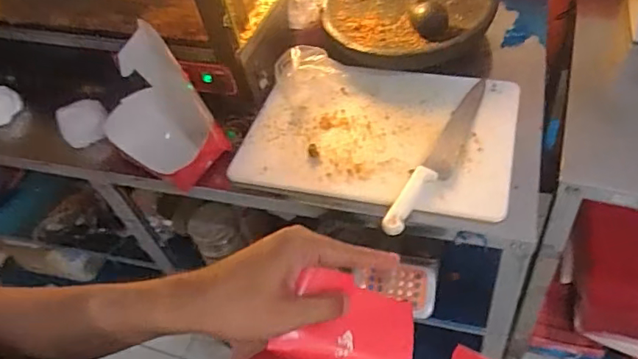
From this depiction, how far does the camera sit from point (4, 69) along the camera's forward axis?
1.102 m

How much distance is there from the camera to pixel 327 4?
3.341ft

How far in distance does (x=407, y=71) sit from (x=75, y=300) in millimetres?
711

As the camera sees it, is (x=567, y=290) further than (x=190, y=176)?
Yes

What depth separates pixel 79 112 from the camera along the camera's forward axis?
0.950 m

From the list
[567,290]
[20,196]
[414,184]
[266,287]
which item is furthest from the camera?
[20,196]

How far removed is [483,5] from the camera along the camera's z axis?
0.940m

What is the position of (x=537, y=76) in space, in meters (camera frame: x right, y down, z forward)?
(0.433, -0.203, 0.975)

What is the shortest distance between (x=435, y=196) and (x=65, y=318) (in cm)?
51.8

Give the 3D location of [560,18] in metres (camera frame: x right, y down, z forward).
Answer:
(0.580, -0.389, 1.168)

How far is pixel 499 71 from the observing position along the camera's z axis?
970 millimetres

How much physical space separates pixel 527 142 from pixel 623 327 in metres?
0.551

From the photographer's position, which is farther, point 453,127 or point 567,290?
point 567,290

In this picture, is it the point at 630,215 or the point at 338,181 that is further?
the point at 630,215

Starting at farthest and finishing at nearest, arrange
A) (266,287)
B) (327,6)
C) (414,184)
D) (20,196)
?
(20,196) → (327,6) → (414,184) → (266,287)

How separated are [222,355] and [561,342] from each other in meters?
0.884

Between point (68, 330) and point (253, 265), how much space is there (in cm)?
12.8

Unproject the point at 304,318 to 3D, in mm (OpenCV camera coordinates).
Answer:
(-9, 96, 372)

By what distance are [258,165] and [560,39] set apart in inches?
32.95

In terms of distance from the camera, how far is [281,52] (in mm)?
1002

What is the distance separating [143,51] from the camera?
36.25 inches

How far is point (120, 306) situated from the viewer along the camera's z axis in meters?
0.378

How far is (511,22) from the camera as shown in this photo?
3.166ft
